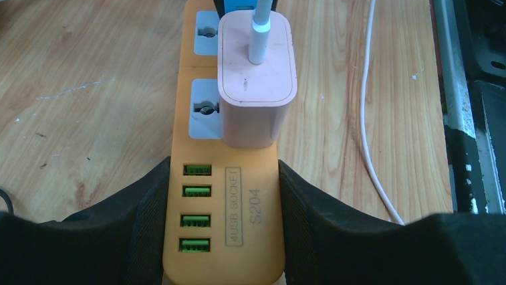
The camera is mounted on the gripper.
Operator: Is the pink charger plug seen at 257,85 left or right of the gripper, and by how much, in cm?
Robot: 1.1 cm to the right
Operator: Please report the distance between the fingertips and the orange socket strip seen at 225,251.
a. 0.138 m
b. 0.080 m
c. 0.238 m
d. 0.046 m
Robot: d. 0.046 m
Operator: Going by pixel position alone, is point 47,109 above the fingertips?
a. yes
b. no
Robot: a. yes
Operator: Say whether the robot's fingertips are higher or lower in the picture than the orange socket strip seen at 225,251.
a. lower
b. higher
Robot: b. higher
